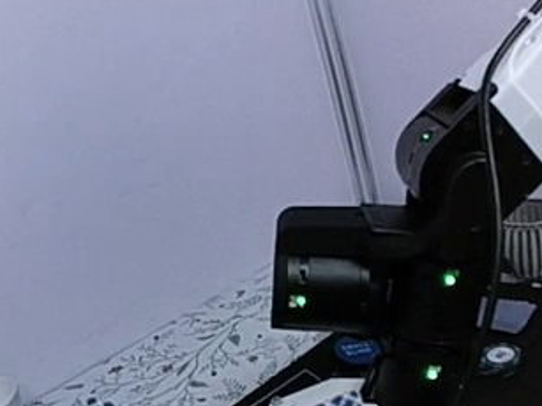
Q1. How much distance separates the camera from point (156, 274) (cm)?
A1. 79.2

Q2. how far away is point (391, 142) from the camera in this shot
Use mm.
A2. 996

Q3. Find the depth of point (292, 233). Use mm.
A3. 319

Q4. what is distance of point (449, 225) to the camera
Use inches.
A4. 11.4

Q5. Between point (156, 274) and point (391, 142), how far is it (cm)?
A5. 45.5

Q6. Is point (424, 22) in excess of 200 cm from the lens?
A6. No

